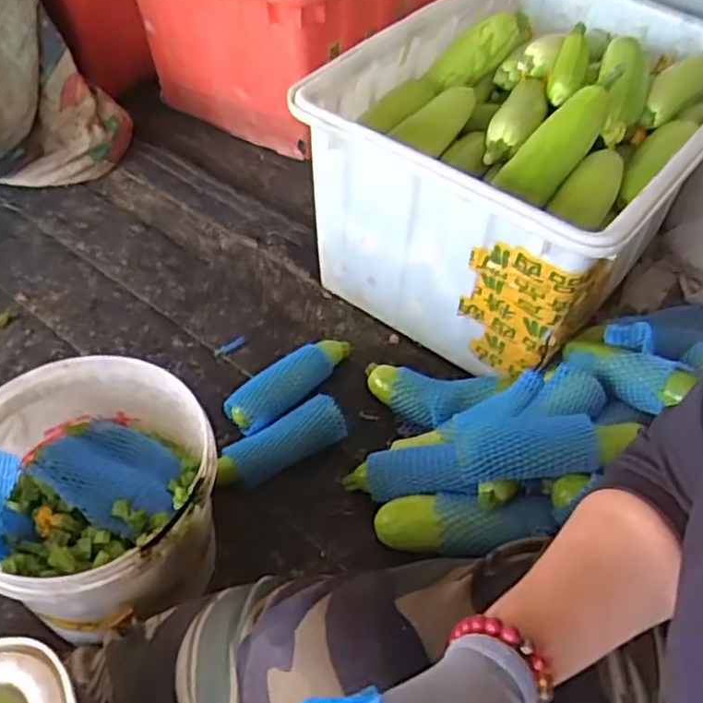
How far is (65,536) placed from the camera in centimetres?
75.0

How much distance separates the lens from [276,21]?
1198mm

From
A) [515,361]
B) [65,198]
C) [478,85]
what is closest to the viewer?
[515,361]

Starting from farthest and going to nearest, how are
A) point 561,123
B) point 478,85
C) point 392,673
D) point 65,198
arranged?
point 65,198, point 478,85, point 561,123, point 392,673

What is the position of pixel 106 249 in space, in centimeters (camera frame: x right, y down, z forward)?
(-42.9, -17.9, 125.2)

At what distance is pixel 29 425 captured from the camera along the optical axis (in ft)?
2.675

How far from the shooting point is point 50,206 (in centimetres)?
133.3

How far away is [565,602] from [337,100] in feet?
2.597

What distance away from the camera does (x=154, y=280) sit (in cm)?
119.0

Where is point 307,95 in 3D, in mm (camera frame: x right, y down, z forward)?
(-58, -340, 938)

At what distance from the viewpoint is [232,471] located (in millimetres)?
946

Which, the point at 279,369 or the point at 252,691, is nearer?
the point at 252,691

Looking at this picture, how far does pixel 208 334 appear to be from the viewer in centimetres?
114.5

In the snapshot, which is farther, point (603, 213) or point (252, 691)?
point (603, 213)

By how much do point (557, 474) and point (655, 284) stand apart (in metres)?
0.438

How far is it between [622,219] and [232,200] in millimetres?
771

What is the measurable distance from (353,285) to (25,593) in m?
0.659

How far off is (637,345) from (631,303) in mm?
223

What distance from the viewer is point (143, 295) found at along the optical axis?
3.842 ft

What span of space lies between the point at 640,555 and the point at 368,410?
639mm

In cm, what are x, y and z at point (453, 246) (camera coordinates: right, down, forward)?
(13.4, -13.7, 92.0)

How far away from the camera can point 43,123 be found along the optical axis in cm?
135.8
